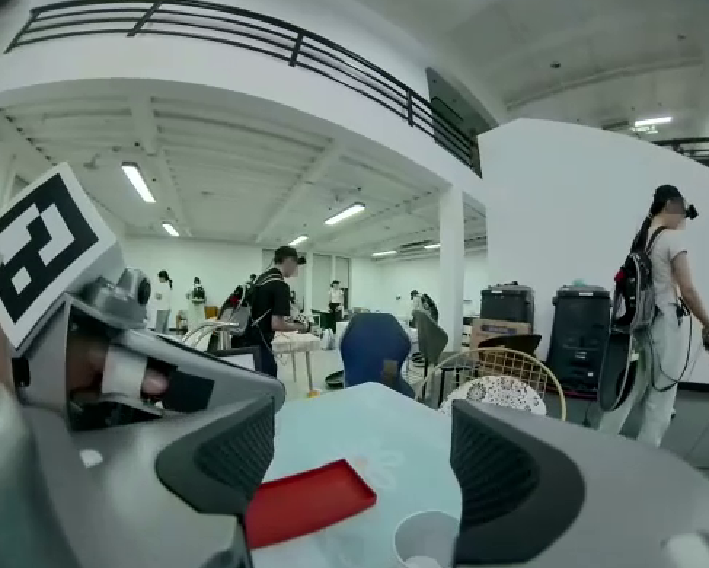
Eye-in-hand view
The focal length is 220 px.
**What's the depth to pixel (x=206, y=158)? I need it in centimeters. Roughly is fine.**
225 cm

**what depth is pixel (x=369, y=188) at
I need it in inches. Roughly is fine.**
129 in

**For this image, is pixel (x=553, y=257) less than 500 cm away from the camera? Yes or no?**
yes

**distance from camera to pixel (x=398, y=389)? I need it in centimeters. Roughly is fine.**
112 cm

